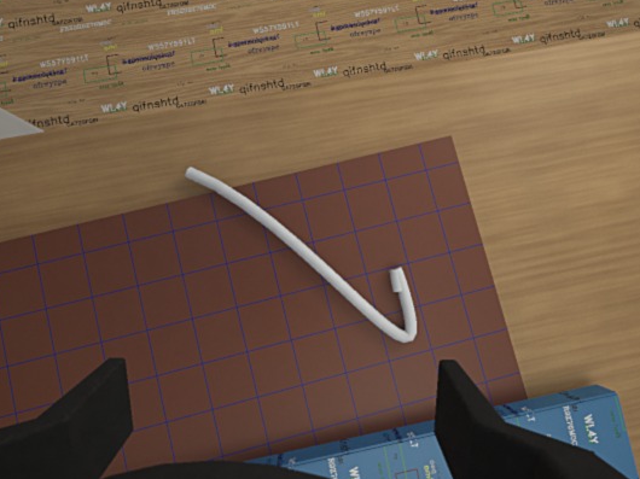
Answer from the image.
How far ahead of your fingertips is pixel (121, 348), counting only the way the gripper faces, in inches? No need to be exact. 3 in
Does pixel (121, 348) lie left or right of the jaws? Left
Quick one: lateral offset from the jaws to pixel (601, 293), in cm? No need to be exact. 16 cm to the right
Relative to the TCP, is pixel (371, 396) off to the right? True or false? True
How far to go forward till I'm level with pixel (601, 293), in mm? 105 mm
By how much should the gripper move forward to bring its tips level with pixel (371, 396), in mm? 82 mm
